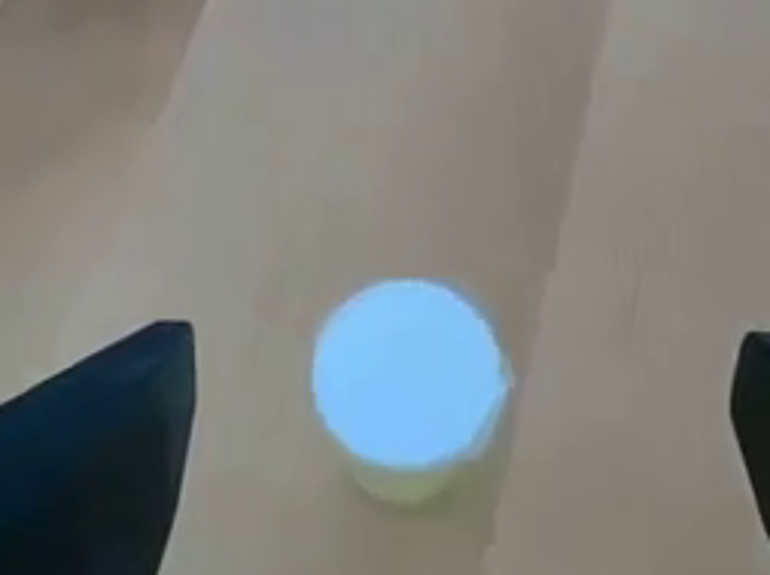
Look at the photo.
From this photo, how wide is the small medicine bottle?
2.6 cm.
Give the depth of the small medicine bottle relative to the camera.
13.6 cm.
